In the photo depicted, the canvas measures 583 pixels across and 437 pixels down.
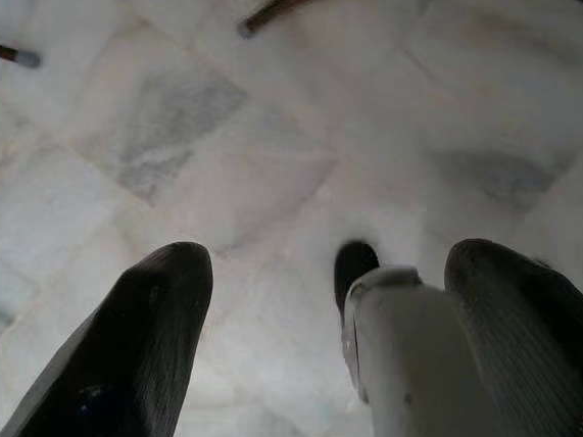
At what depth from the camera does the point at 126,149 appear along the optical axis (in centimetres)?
70.6

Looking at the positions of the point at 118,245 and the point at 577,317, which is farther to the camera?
the point at 118,245

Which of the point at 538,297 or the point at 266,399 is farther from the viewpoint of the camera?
the point at 266,399

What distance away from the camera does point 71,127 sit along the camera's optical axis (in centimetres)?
71.8

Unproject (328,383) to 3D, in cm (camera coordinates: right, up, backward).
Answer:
(5.9, -26.6, -66.2)

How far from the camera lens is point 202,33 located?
694 millimetres

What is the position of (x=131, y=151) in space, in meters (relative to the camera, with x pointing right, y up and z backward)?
(-0.269, 0.112, -0.705)

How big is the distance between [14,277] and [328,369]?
22.12 inches

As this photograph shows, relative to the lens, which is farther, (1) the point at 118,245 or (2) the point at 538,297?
(1) the point at 118,245

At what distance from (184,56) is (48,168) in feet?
0.99

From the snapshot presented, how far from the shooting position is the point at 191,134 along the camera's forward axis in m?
0.69

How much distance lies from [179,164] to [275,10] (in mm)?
285

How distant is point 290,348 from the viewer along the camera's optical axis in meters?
0.67

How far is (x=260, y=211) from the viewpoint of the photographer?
2.224 feet

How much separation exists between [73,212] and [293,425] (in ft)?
1.68

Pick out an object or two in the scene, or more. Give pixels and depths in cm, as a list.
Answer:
- pale marble floor [275,136]: 67.7 cm

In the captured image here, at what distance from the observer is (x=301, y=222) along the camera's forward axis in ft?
2.20

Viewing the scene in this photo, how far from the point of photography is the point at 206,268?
102mm
